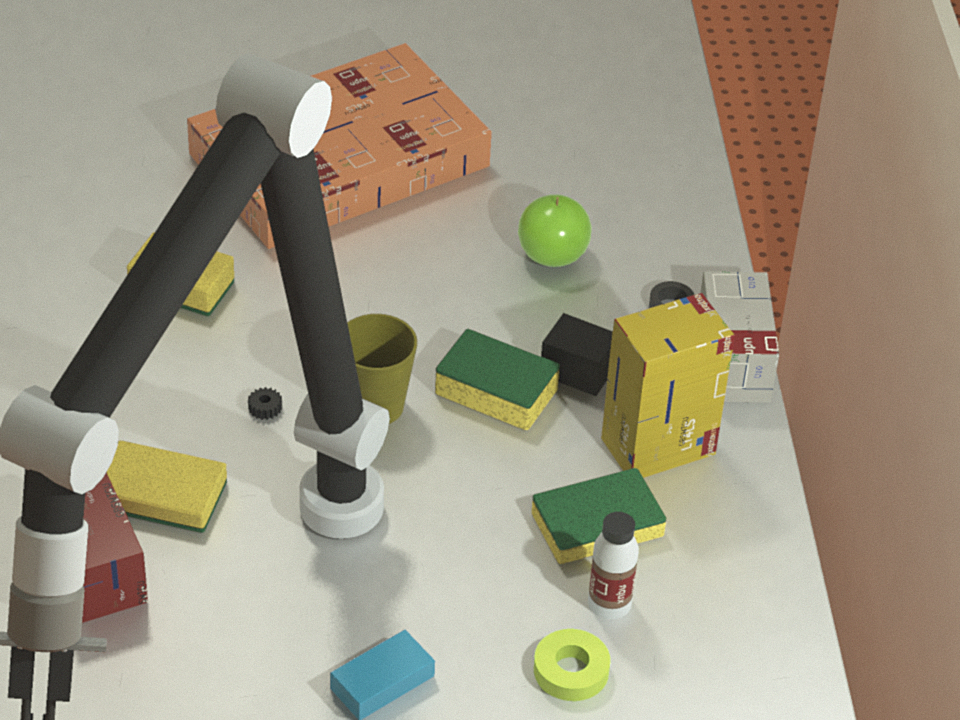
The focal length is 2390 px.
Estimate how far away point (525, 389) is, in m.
2.44
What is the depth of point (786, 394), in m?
3.48
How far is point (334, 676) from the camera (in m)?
2.19
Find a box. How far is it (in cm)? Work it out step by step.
Location: (579, 353)
Endpoints: (543, 341), (608, 365)
Apparent size = sqrt((608 - 543)**2 + (365 - 341)**2) = 69 px
Physical size ~ 7.2 cm
Distance = focal length * physical size / apparent size = 2390 * 7.2 / 69 = 249.4 cm
